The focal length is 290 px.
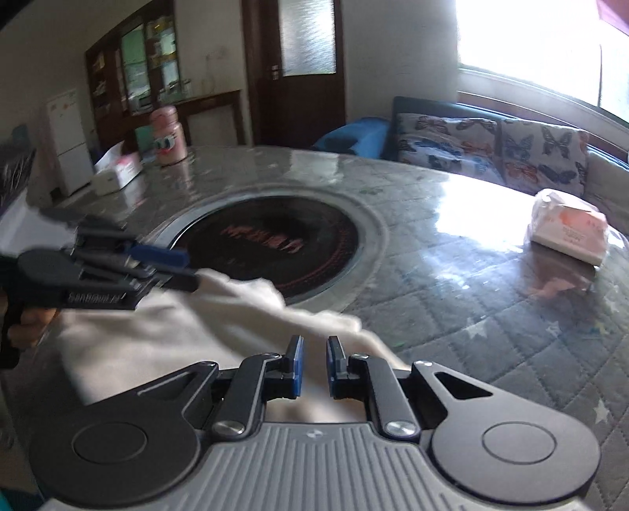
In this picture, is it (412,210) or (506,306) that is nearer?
(506,306)

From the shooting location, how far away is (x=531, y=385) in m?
0.161

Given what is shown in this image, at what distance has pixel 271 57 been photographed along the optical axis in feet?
6.665

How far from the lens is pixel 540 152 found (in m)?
1.198

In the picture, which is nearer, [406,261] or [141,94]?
[406,261]

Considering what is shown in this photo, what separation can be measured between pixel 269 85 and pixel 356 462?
271.4 centimetres

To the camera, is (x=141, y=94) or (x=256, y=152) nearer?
(x=256, y=152)

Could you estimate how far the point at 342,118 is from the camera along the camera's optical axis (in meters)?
1.909

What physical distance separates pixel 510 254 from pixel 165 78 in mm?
3640

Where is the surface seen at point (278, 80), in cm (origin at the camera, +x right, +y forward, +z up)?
(-30.2, 209.9, 164.0)

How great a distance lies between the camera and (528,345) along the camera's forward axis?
189 mm

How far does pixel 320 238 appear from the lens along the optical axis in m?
0.332

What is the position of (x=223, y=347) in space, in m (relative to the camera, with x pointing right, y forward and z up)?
(-0.063, 0.194, -0.053)

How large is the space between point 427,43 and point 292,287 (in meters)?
1.994

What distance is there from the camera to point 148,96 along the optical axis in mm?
3383

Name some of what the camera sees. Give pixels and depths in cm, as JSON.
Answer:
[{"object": "white box", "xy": [118, 173], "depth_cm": 52.5}, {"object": "pink jar", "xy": [169, 138], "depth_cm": 61.0}]

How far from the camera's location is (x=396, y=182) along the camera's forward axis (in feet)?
1.489

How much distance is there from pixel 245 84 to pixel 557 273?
2542 millimetres
